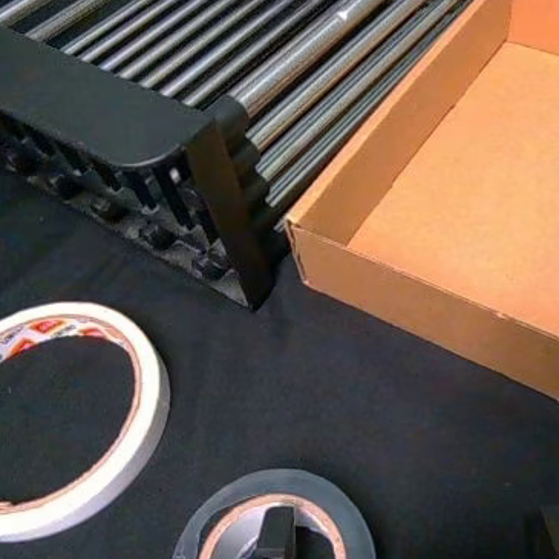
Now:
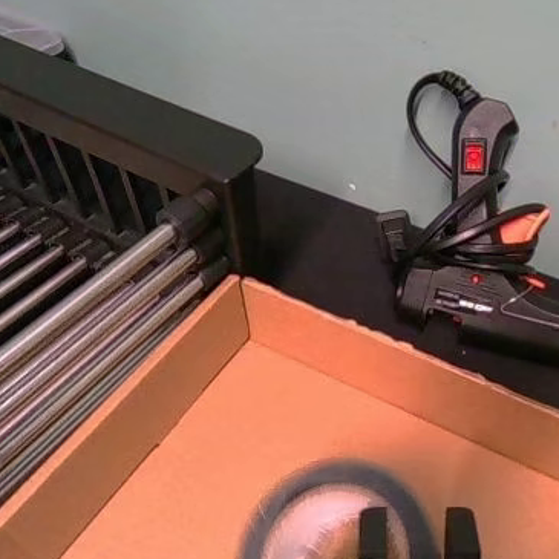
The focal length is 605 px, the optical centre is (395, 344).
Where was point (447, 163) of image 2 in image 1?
out of view
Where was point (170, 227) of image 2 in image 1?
out of view
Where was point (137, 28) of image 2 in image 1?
out of view
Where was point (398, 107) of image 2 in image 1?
out of view
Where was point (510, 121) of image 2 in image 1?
out of view
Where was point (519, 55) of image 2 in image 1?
out of view
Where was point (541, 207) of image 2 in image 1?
out of view
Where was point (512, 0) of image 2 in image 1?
out of view
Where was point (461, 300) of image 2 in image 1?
out of view
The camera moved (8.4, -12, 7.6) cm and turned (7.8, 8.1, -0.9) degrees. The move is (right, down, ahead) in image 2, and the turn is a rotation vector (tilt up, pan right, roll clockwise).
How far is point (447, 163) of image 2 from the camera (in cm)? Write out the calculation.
Match in image 1: out of view, so can't triangulate
Depth ≈ 30.5 cm
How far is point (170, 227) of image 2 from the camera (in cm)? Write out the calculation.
Match in image 1: out of view, so can't triangulate
Depth ≈ 22.1 cm
